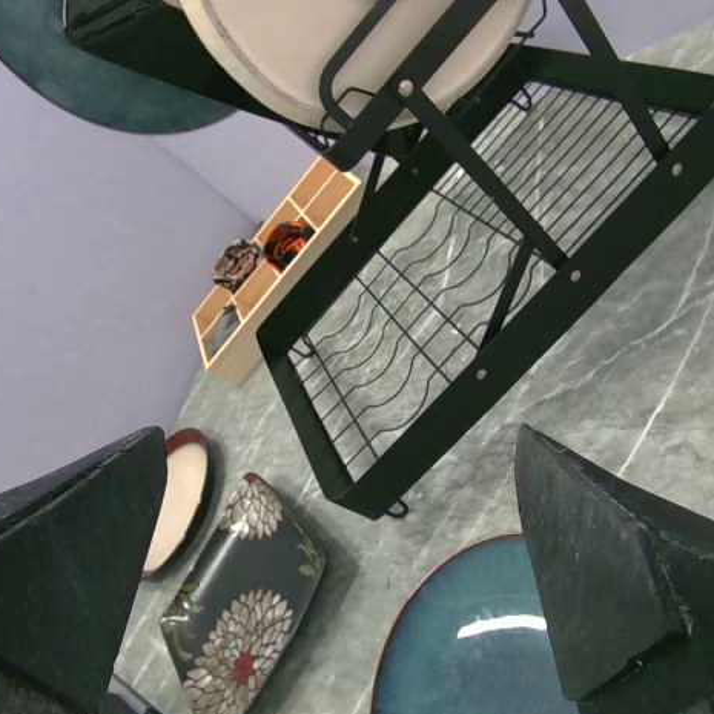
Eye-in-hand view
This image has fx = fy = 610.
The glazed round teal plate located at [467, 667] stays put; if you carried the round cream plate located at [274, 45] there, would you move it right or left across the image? right
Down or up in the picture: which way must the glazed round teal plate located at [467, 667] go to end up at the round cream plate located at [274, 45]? up
